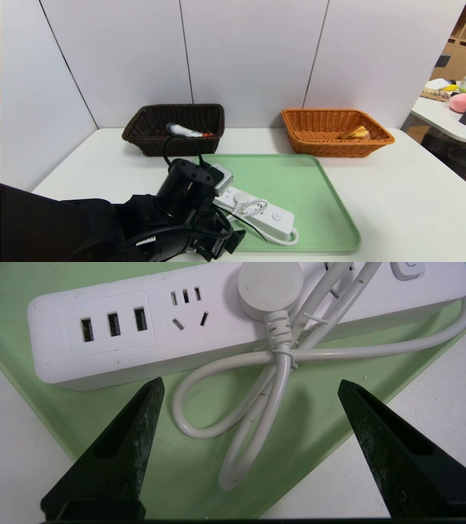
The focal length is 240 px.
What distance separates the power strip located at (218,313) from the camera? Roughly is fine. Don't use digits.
twelve centimetres
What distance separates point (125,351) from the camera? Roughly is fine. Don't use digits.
twelve centimetres
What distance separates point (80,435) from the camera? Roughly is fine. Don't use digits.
fourteen centimetres
